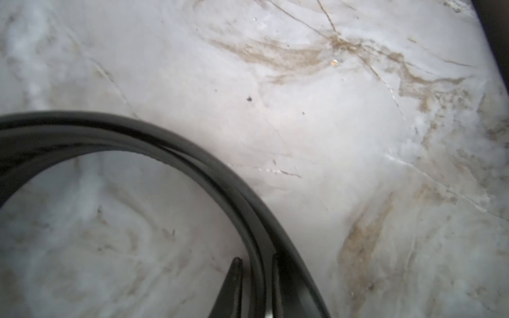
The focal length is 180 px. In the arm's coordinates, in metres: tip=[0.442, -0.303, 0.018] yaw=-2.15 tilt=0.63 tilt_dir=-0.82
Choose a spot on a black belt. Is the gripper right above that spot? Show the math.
Black belt: pixel (48, 138)
Spot straight below the gripper: (251, 266)
Error right in the image ≈ -0.093 m
Error up in the image ≈ 0.059 m
Image right, in the arm's axes = (cos(yaw), sin(yaw)) = (cos(-2.15), sin(-2.15)) = (-0.547, -0.837)
Image up, in the arm's axes = (-sin(yaw), cos(yaw)) = (0.837, -0.547)
Move = error right × image right + error up × image up = -0.093 × (-0.547, -0.837) + 0.059 × (0.837, -0.547) = (0.100, 0.046) m
Target = tip + move = (0.442, -0.303) + (0.100, 0.046) = (0.542, -0.257) m
Length of the move = √(0.100² + 0.046²) = 0.110 m
Lined up (within 0.02 m)? 0.110 ≥ 0.02, so no
